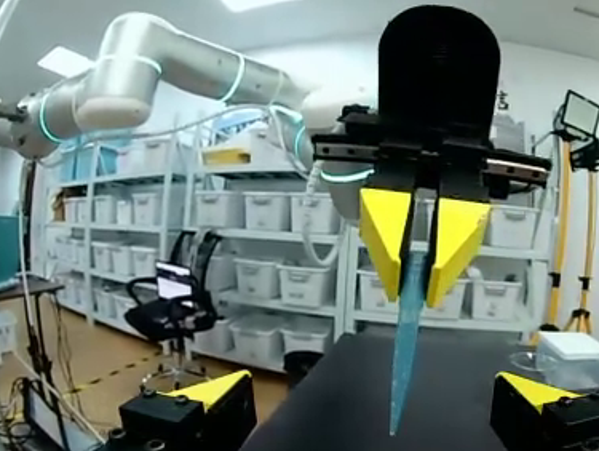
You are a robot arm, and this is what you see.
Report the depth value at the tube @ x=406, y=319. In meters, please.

0.10 meters.

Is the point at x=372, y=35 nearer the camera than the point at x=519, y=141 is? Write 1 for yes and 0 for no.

0

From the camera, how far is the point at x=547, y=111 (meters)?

1.91 meters.

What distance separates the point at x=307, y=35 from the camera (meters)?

2.60 meters.

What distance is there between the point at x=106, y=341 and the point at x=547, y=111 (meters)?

3.99 meters.

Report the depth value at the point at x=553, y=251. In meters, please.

1.44 meters.

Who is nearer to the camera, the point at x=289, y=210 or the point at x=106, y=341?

The point at x=289, y=210.

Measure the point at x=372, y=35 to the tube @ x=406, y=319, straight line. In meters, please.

2.88 meters.

